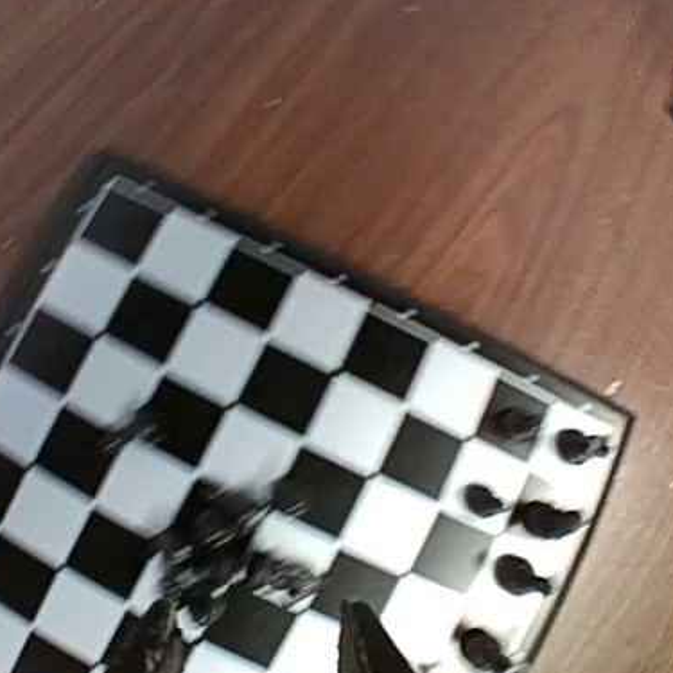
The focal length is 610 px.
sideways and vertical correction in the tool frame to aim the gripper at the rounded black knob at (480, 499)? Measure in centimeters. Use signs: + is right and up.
9.3, -8.2
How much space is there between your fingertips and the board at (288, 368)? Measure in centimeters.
15.8
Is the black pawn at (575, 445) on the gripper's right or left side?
right
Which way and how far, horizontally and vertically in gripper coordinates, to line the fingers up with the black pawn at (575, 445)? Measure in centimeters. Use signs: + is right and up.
13.8, -6.3
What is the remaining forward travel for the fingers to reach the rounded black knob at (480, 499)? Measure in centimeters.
12.1
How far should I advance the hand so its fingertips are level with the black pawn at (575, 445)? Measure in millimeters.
131
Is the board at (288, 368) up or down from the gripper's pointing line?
down
